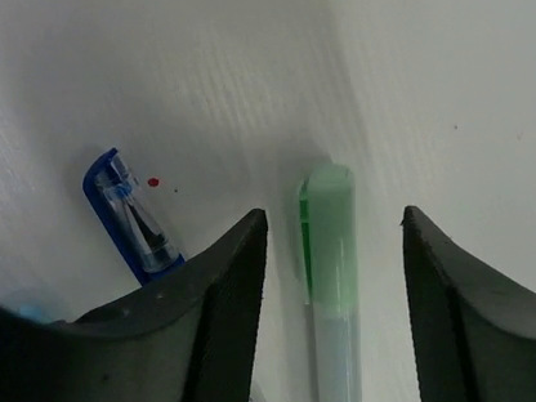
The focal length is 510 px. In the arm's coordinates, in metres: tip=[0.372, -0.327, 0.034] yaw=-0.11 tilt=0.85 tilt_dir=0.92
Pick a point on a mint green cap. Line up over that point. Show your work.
Mint green cap: pixel (327, 191)
Where the gripper would land: (318, 211)
Error right in the picture ~ 0.002 m
Error up in the picture ~ 0.006 m
Picture right, in the arm's axes = (cos(yaw), sin(yaw)) = (cos(-0.11), sin(-0.11)) = (0.994, -0.110)
Picture up, in the arm's axes = (-sin(yaw), cos(yaw)) = (0.110, 0.994)
Move = error right * picture right + error up * picture up = 0.002 * (0.994, -0.110) + 0.006 * (0.110, 0.994) = (0.003, 0.006) m
Target = tip + move = (0.372, -0.327) + (0.003, 0.006) = (0.375, -0.321) m
Distance to move = sqrt(0.003**2 + 0.006**2) = 0.007 m
Lined up already (within 0.02 m)? 0.007 < 0.02, so yes
